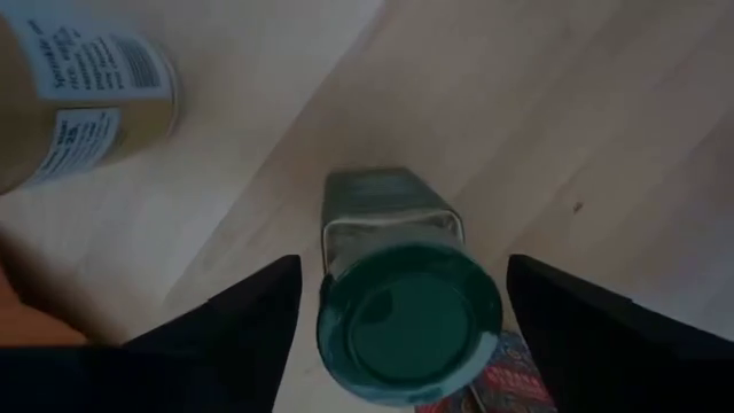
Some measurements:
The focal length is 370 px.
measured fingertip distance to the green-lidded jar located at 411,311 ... 0.026 m.
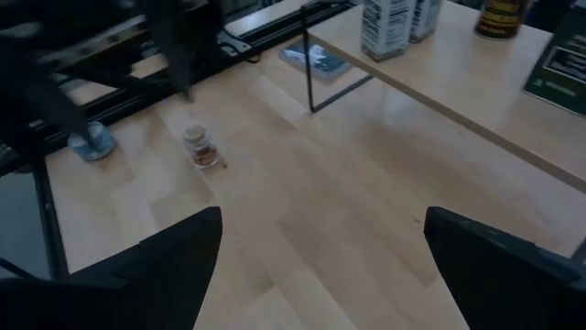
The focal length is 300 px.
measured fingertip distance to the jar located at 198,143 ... 0.365 m.
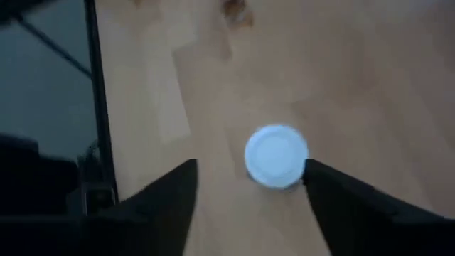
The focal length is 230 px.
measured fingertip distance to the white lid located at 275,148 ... 0.059 m.
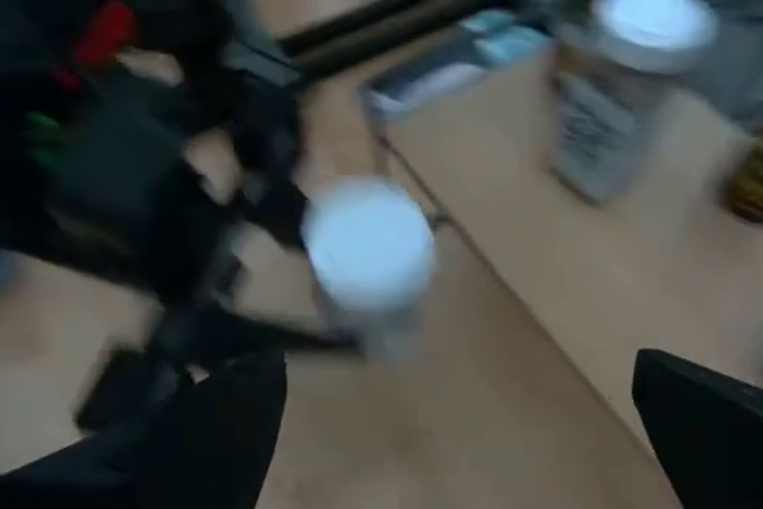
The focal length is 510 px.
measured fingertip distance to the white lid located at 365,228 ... 0.085 m.
